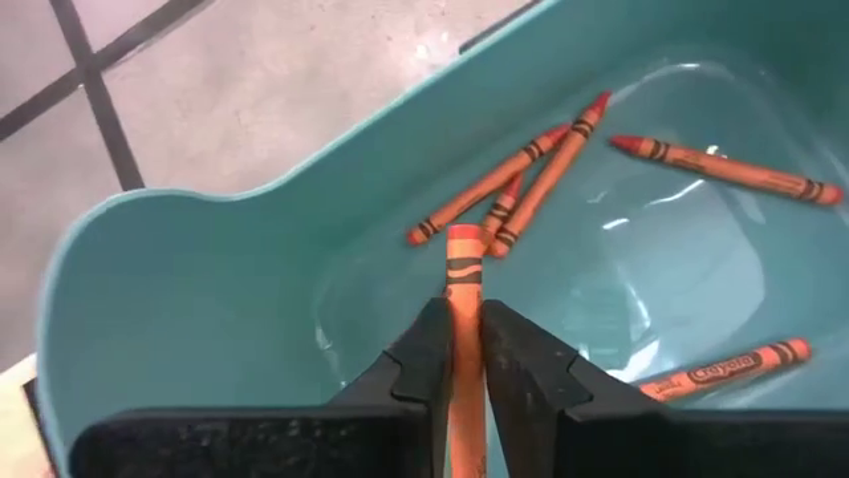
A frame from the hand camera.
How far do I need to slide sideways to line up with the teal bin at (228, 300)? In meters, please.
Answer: Approximately 0.081 m left.
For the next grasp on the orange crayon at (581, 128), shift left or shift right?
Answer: Right, that's it.
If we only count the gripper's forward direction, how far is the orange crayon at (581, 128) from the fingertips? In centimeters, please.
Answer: 10.4 cm or so.
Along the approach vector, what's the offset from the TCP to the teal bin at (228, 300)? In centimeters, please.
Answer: Approx. 3.9 cm.
